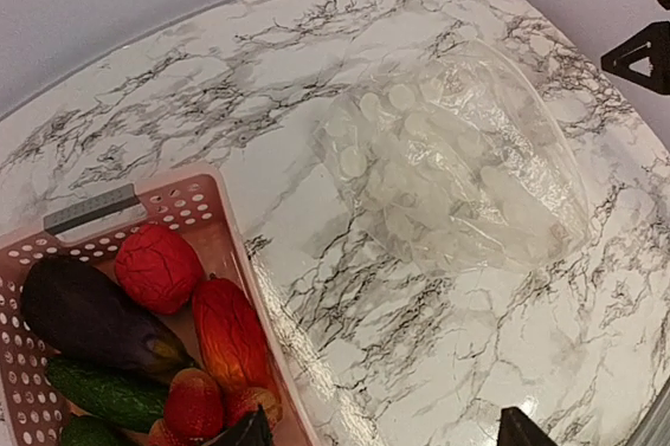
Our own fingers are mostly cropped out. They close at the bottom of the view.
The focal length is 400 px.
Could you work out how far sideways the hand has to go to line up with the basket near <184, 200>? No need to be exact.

left by 6 inches

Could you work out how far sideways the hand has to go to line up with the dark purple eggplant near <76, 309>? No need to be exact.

left by 8 inches

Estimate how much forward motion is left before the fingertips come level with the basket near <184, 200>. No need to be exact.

about 8 inches

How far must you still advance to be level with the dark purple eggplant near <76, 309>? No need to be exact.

about 4 inches

